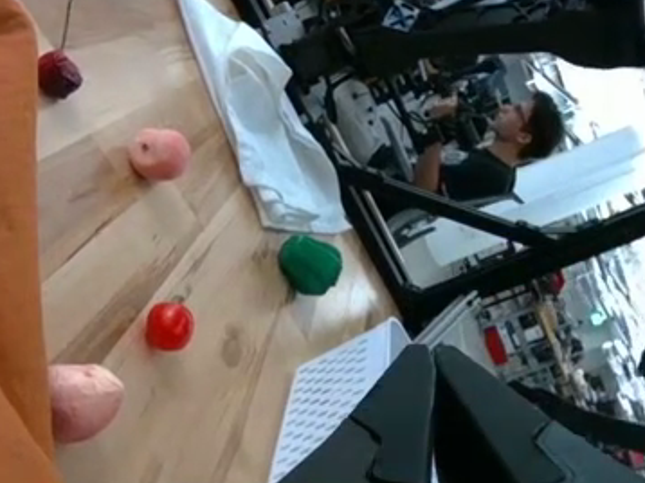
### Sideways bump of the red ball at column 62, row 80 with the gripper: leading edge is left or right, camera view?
left

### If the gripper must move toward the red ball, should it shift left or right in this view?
left

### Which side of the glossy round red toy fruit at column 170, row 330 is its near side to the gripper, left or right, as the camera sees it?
right

